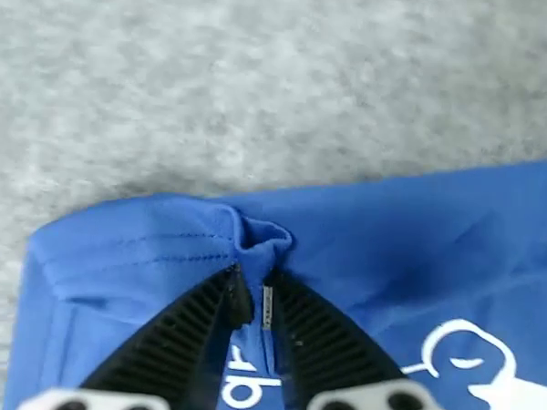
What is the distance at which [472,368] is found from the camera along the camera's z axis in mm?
135

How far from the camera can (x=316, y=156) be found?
0.380 ft

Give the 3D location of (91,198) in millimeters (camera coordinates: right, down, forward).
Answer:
(-52, -2, 119)

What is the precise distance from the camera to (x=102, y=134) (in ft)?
0.370

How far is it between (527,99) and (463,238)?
41 mm

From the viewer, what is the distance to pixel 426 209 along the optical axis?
0.118 meters

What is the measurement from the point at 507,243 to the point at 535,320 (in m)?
0.029

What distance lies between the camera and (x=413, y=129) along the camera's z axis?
11.4 cm

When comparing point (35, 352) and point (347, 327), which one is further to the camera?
point (35, 352)

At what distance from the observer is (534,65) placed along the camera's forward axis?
10.8 cm

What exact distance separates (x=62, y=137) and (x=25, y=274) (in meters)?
0.045

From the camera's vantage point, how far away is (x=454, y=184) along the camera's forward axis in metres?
0.116

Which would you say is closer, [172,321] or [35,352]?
[172,321]

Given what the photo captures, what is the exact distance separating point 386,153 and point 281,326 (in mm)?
55

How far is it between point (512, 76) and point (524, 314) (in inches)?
2.81

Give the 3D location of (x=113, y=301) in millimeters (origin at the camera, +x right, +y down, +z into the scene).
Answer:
(-48, 29, 124)

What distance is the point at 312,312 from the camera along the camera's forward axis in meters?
0.104

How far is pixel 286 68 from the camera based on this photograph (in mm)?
107

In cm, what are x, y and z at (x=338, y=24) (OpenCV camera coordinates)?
(1.6, -4.5, 10.4)

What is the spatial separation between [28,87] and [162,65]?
3.6 cm
